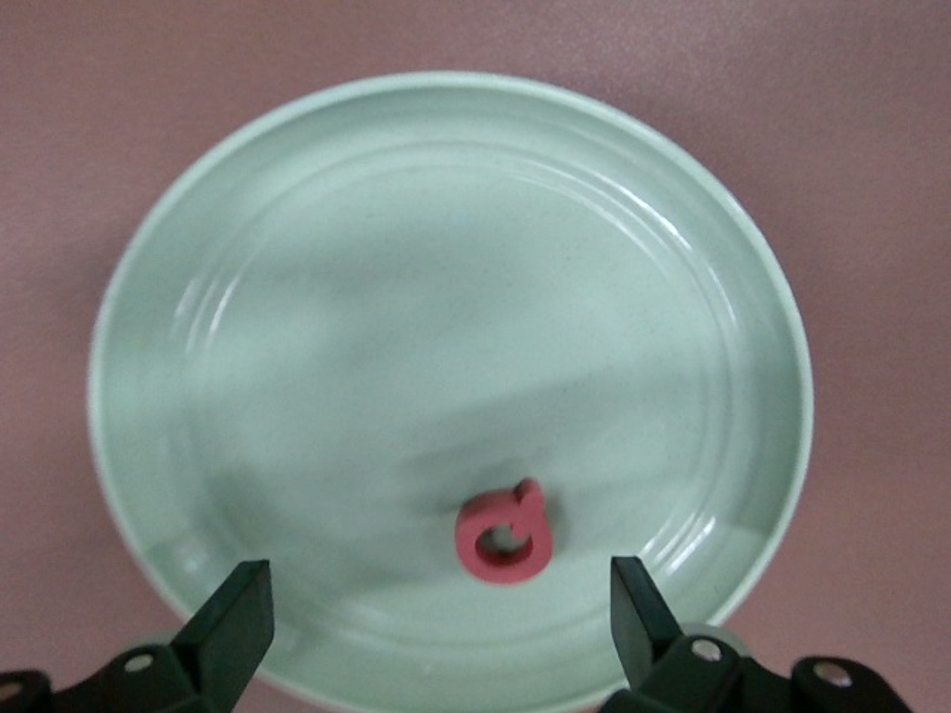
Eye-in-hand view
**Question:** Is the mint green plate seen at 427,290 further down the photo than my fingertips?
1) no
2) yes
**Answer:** 1

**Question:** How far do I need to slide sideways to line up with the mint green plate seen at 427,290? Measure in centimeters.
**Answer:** 0.4 centimetres left.

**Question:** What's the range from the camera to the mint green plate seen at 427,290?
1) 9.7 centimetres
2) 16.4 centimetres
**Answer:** 2

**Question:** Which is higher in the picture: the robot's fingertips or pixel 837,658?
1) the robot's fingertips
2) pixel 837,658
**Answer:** 1

